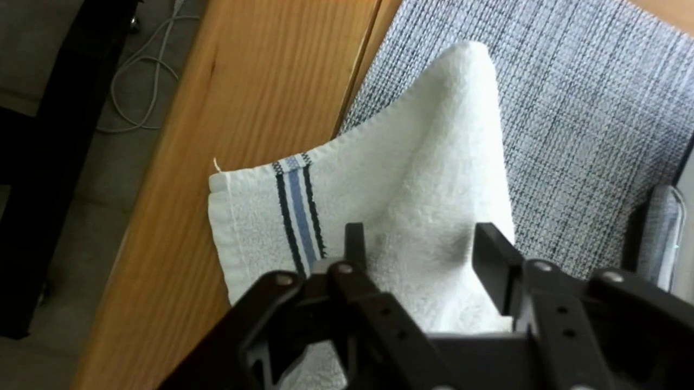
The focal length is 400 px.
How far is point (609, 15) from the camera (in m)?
0.225
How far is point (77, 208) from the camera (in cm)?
81.6
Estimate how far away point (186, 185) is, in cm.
20.4
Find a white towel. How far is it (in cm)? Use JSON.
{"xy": [447, 195], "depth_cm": 16.6}
